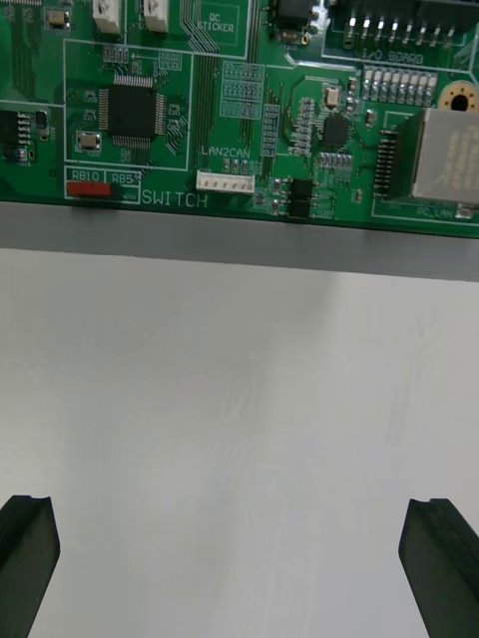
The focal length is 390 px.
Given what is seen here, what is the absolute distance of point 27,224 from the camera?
86 mm

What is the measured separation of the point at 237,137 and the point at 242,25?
0.021 metres

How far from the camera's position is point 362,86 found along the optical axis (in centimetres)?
8.3

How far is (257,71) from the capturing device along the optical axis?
8.1 cm

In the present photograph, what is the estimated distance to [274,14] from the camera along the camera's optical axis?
0.079m

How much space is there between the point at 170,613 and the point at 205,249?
158 millimetres

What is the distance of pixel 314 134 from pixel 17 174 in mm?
65

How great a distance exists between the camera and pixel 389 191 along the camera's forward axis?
0.086 m

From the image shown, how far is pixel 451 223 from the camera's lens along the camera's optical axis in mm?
90

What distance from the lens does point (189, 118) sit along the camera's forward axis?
0.083m

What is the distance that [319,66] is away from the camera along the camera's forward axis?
8.1 cm

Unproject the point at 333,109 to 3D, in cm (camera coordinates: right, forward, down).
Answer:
(2.1, 8.3, -4.5)

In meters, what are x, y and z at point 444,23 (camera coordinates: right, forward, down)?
(0.043, 0.079, -0.060)

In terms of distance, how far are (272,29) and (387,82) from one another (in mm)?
26

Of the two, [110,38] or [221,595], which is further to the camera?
[221,595]

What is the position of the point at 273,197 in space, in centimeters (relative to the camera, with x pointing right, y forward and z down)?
(0.9, 8.7, -2.7)

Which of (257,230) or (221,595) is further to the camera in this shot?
(221,595)

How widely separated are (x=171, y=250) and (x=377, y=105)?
0.180 ft

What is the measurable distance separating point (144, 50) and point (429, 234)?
0.242ft

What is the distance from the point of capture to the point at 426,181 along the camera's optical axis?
75 mm
